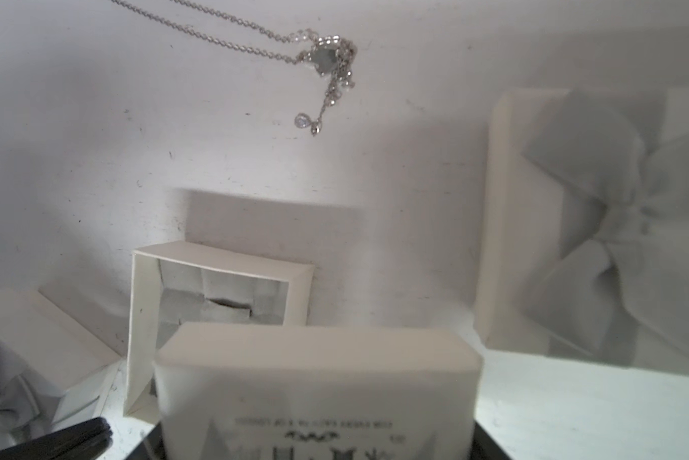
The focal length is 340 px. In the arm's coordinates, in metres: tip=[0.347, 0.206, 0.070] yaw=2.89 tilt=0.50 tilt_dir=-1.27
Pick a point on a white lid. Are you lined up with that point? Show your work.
White lid: pixel (317, 365)
Going straight down, the gripper lands at: (320, 423)
Gap right in the image: about 0.005 m
Gap up in the image: about 0.024 m
Image right, in the arm's axes = (cos(yaw), sin(yaw)) = (cos(2.89), sin(2.89)) = (-0.969, 0.249)
Image up, in the arm's axes = (-sin(yaw), cos(yaw)) = (-0.249, -0.969)
Move = gap right * image right + gap up * image up = 0.005 * (-0.969, 0.249) + 0.024 * (-0.249, -0.969) = (-0.011, -0.022) m
Target = tip + move = (0.347, 0.206) + (-0.011, -0.022) = (0.336, 0.184) m
Distance to move = sqrt((-0.011)^2 + (-0.022)^2) = 0.025 m
Lined up (within 0.02 m)? 0.025 >= 0.02, so no
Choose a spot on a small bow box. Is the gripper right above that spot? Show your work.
Small bow box: pixel (15, 348)
Going straight down, the gripper lands at: (320, 423)
Gap right in the image: about -0.156 m
Gap up in the image: about -0.006 m (measured parallel to the ground, though from here the point appears above the landing spot)
Image right, in the arm's axes = (cos(yaw), sin(yaw)) = (cos(2.89), sin(2.89)) = (-0.969, 0.249)
Image up, in the arm's axes = (-sin(yaw), cos(yaw)) = (-0.249, -0.969)
Move = gap right * image right + gap up * image up = -0.156 * (-0.969, 0.249) + (-0.006) * (-0.249, -0.969) = (0.153, -0.033) m
Target = tip + move = (0.347, 0.206) + (0.153, -0.033) = (0.500, 0.173) m
Distance to move = sqrt(0.153^2 + (-0.033)^2) = 0.157 m
Lined up (within 0.02 m)? 0.157 >= 0.02, so no
